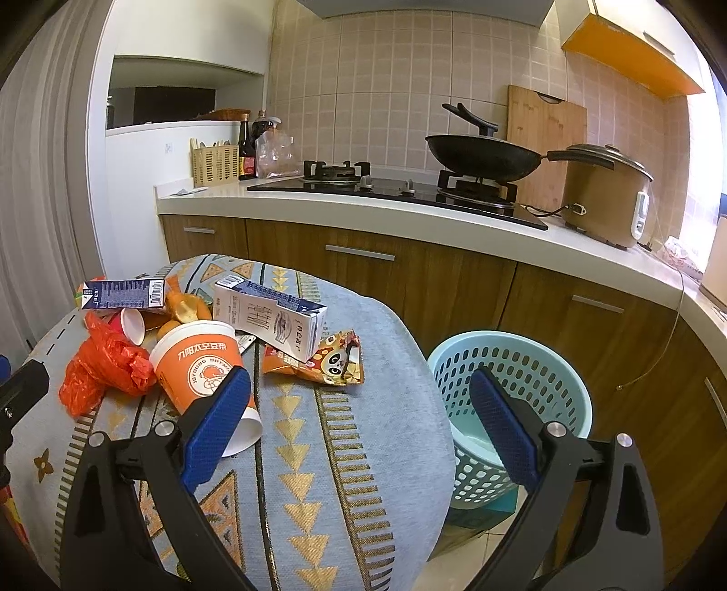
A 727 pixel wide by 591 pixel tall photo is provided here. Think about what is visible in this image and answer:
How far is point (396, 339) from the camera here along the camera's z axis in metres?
0.343

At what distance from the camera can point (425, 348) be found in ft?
1.971

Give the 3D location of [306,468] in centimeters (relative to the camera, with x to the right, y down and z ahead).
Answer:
(-4.4, 13.5, 18.7)

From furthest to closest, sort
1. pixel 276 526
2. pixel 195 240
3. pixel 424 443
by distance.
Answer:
1. pixel 195 240
2. pixel 424 443
3. pixel 276 526

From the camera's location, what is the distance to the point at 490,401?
0.299 feet

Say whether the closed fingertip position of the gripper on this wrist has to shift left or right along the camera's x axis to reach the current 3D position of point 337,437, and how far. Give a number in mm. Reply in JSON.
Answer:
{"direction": "left", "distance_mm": 23}

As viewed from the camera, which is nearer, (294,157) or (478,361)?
(478,361)

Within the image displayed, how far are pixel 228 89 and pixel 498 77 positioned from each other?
1.215 meters

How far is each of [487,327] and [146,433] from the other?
574 millimetres

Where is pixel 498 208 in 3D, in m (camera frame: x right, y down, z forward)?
(0.319, -0.210, 0.585)

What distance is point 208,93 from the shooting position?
3.193 ft

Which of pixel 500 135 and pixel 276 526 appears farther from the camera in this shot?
pixel 500 135

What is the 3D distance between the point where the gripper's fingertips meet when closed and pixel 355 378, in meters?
0.134

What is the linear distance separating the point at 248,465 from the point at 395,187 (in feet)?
2.159

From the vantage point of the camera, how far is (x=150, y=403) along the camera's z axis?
20.9cm

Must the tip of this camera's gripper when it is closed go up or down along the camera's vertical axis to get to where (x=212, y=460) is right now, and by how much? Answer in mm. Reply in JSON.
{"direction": "down", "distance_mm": 18}

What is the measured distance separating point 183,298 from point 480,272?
1.568 ft

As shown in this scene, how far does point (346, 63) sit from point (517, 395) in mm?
1231

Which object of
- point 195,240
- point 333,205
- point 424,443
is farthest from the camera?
point 195,240

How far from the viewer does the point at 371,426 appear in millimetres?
233

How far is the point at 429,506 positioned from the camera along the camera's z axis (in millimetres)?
175

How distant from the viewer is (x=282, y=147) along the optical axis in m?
1.008

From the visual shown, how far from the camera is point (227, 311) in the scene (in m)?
0.291

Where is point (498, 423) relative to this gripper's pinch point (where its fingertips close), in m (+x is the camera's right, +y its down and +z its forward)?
(0.046, 0.008, -0.046)

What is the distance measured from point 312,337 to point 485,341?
31.5cm

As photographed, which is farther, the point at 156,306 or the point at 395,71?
the point at 395,71

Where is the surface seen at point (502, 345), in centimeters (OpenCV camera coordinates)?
(24.5, 8.4, 44.5)
